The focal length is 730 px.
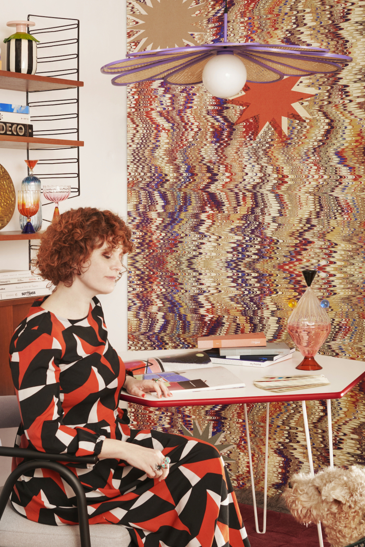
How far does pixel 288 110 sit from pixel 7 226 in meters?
1.38

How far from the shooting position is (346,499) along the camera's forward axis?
1.88m

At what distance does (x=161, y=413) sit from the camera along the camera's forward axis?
12.1 ft

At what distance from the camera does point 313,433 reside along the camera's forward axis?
3.40 m

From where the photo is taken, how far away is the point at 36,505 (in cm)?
207

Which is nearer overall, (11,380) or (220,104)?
(11,380)

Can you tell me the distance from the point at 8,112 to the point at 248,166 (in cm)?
116

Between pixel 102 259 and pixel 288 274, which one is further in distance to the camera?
pixel 288 274

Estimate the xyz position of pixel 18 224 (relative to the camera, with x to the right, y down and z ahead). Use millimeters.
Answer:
(-737, -221, 3288)

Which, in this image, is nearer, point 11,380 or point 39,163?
point 11,380

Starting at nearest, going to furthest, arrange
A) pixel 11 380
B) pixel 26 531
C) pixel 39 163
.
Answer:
pixel 26 531
pixel 11 380
pixel 39 163

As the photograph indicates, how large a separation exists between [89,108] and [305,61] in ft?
4.45

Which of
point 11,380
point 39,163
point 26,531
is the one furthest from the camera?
point 39,163

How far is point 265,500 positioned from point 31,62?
207cm

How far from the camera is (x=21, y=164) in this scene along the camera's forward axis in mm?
3292

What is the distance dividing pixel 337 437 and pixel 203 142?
1.53 metres

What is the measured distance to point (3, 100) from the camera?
10.6 ft

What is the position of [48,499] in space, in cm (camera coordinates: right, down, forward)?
(-38, 65, 207)

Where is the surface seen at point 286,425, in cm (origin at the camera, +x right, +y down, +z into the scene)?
(49, 71, 343)

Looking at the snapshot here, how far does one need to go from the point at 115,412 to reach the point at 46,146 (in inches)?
57.0

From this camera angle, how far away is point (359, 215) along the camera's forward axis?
327 centimetres

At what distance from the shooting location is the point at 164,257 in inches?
145

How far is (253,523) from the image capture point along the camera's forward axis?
127 inches
